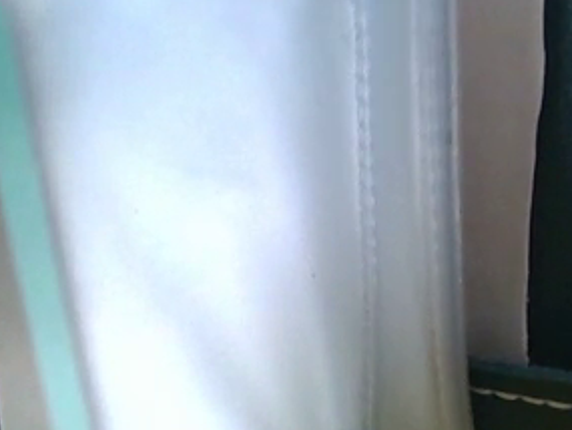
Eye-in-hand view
Query: Guess how far the surface at (77, 272) is from the lens. In centimetres, please. Reply in plain English.
Result: The estimated depth of the surface at (77, 272) from the camera is 10.1 cm.
Query: Camera-wise, the surface at (203, 37) or the surface at (65, 394), which is closer? Reply in plain English.
Result: Between the surface at (65, 394) and the surface at (203, 37), the nearer to the camera turns out to be the surface at (203, 37).
Query: Depth check: which is nearer the camera, the surface at (137, 386) or the surface at (486, 189)? Reply in plain English.
Result: When the surface at (137, 386) and the surface at (486, 189) are compared by distance to the camera, the closer is the surface at (486, 189).
Query: If I drew a straight line from the surface at (273, 161) to the surface at (65, 394), how long would it be, in centimetres? Reply in plain English.
Result: Between the surface at (273, 161) and the surface at (65, 394), the distance is 4.7 cm.
Query: The surface at (141, 11) is how far from the camera, in centimetres? Reply in plain English.
Result: Seen from the camera, the surface at (141, 11) lies at a depth of 8.7 cm.
Query: How far off is the surface at (273, 161) from whoever took this picture, in centimetres? Reply in plain English.
Result: The scene depth at the surface at (273, 161) is 8.4 cm.
